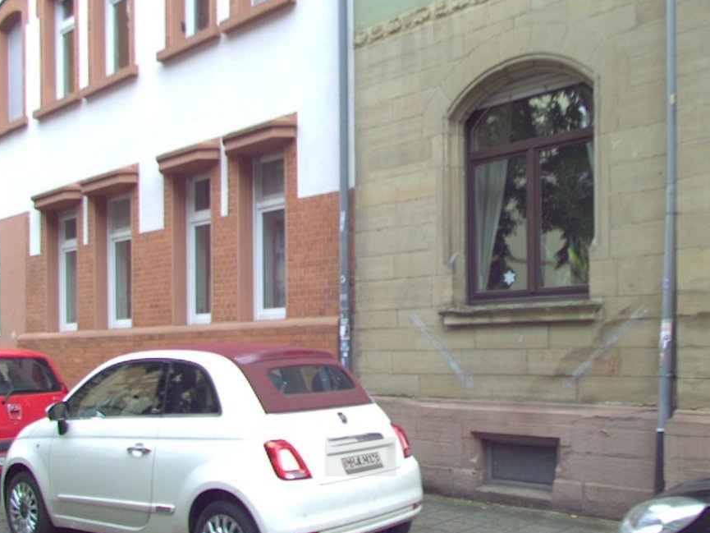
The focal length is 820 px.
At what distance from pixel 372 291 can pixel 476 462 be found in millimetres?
2060

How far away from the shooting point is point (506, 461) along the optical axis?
7.23 m

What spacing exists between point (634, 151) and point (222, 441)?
3.91m

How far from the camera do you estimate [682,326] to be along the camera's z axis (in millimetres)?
6122

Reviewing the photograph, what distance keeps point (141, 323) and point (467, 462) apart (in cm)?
577

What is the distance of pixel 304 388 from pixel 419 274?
10.1 feet

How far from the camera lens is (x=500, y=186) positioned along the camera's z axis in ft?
26.7

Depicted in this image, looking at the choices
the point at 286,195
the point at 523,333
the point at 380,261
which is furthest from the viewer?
the point at 286,195

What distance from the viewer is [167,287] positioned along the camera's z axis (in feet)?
36.1

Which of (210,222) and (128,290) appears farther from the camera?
(128,290)

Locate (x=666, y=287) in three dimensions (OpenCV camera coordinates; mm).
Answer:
(2380, 154, 6252)

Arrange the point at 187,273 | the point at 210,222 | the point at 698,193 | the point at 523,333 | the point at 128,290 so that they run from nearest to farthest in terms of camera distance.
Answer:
1. the point at 698,193
2. the point at 523,333
3. the point at 210,222
4. the point at 187,273
5. the point at 128,290

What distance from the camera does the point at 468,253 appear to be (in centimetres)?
787

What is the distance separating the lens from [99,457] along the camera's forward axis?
544 centimetres

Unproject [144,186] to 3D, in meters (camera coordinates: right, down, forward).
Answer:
(-2.89, -1.06, 11.46)

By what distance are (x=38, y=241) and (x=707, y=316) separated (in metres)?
11.1

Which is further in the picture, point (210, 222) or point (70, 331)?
point (70, 331)

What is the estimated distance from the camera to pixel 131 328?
37.7 feet

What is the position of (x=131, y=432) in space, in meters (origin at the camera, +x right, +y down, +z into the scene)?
(-1.47, 1.07, 5.33)

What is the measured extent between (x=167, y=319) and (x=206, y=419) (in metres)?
6.13

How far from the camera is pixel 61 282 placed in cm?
1365

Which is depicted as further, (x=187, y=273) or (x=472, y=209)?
(x=187, y=273)

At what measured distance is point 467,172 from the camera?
314 inches
